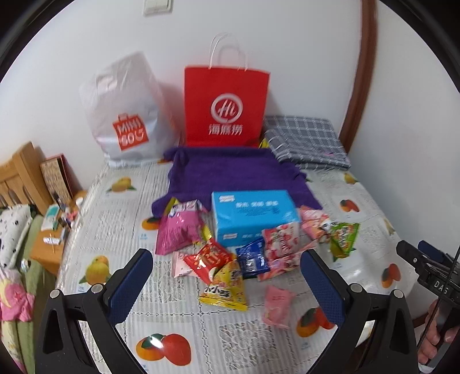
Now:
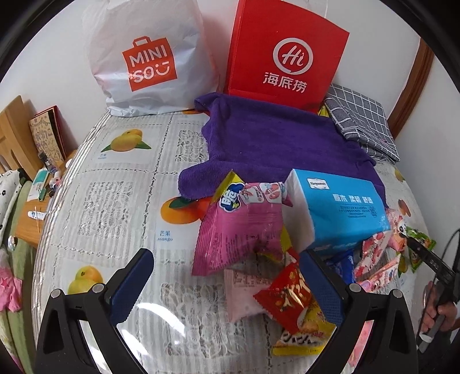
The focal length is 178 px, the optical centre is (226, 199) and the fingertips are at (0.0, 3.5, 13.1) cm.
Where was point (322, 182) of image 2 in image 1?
[230, 197]
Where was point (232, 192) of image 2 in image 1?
[174, 209]
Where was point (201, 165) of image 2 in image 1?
[163, 197]
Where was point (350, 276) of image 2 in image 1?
[257, 254]
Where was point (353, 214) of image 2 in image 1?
[252, 213]
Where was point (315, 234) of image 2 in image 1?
[217, 227]
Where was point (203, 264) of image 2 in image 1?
[160, 248]
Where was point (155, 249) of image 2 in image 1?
[138, 244]
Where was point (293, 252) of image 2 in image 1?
[213, 239]
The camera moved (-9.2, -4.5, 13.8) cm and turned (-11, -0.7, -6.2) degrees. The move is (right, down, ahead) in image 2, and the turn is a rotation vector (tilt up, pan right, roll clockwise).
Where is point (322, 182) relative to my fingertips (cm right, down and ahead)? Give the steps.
Match in image 1: (230, 197)
Lens distortion: too large to triangulate
Depth by eye ~ 17.6 cm
Right of the camera ~ 10.6 cm
Down from the camera ~ -1.9 cm
From the fingertips = (right, down, depth) - fingertips = (10.6, -1.9, 17.6) - (0.0, 3.5, 13.1) = (10.6, -5.4, 4.5) cm
Would closing now pinch that exact spot? no
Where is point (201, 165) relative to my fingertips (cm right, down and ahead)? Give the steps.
Match in image 1: (163, 197)
Lens distortion: too large to triangulate
Depth by eye ~ 19.9 cm
Right of the camera = (x - centre x) * depth / focal length = (201 - 226) * 19.9 / 178 = -2.8 cm
Down from the camera = (y - centre y) * depth / focal length = (165 - 199) * 19.9 / 178 = -3.8 cm
From the fingertips = (right, down, depth) - fingertips = (-2.8, -3.8, 19.9) - (0.0, 3.5, 13.1) = (-2.8, -7.3, 6.8) cm
Would closing now pinch that exact spot? no
